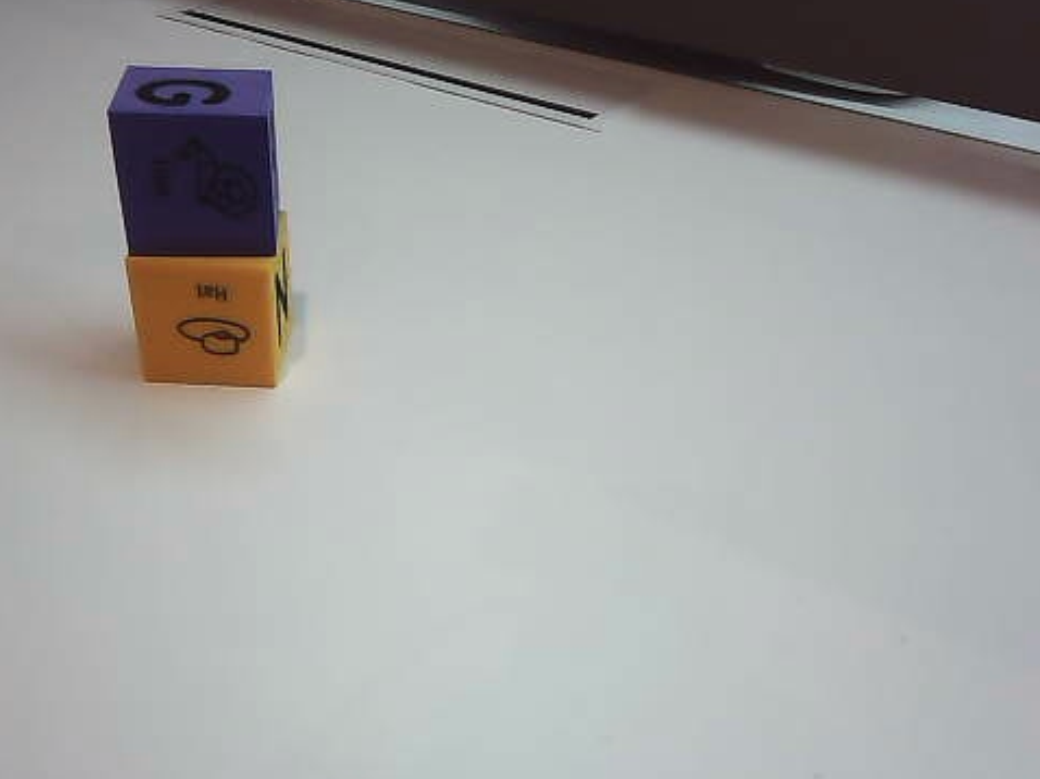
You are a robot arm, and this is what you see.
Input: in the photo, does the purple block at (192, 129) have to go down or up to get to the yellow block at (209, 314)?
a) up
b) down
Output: b) down
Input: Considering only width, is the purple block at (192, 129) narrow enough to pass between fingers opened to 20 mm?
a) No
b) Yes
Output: a) No
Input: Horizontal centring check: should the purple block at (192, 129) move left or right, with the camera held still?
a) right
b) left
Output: a) right
